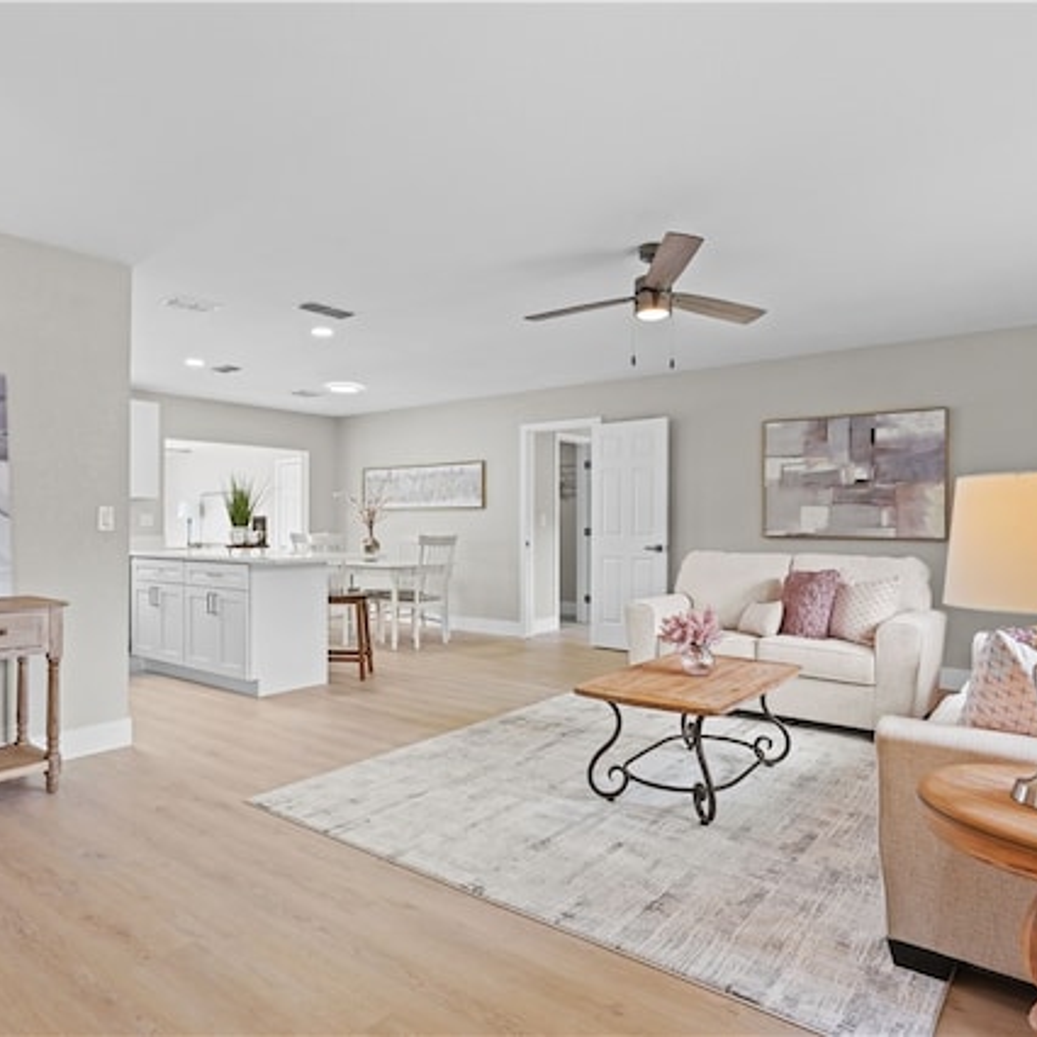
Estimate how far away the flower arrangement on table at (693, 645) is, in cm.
347.1
